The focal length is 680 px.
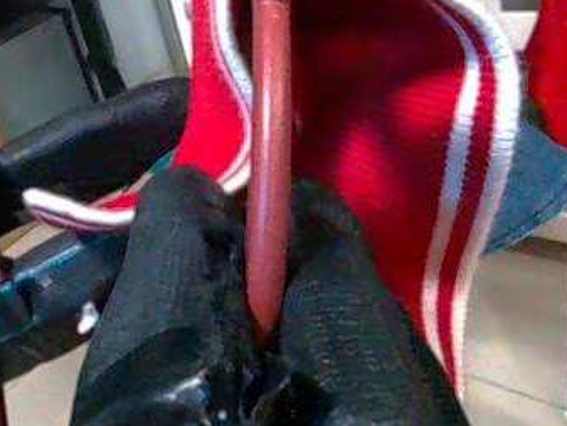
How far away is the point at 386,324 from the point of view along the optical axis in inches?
2.62

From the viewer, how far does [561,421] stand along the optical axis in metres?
1.073

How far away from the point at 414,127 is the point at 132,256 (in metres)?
0.052

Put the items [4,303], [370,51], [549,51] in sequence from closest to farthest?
[370,51] → [4,303] → [549,51]

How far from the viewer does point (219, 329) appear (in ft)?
0.202

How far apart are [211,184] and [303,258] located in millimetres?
18

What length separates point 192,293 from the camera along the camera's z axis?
0.210 feet

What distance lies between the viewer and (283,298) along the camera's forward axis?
70mm

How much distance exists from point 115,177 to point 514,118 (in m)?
0.106

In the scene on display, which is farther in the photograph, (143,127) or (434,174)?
(143,127)

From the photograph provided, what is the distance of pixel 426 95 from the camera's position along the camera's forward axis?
0.102 metres

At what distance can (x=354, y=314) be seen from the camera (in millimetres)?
66

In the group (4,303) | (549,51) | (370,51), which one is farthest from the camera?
(549,51)

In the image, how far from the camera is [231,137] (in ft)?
0.322

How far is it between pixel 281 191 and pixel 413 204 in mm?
45

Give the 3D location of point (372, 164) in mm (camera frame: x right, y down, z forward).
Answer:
(14, -8, 112)

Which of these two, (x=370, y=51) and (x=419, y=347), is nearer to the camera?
(x=419, y=347)

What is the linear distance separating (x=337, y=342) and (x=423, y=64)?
0.169 feet

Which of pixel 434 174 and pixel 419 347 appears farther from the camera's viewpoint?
pixel 434 174

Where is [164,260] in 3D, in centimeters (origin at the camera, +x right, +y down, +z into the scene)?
(-1.2, 0.5, 6.8)

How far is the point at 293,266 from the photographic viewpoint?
2.83 inches

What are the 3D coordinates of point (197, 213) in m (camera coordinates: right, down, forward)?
(-0.010, 0.000, 0.075)

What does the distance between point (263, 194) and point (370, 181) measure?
0.149 feet
